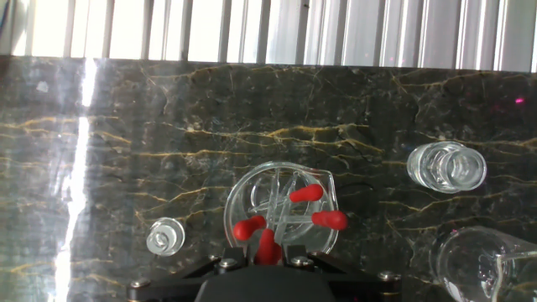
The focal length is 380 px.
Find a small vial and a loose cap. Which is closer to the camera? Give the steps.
Small vial: pixel (447, 166), depth ≈ 31.3 cm
Loose cap: pixel (164, 236), depth ≈ 37.7 cm
Comparison: 31.3 < 37.7
Closer to the camera: small vial
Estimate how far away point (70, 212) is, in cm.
38.5
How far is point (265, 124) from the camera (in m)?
0.384
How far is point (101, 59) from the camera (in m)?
0.384
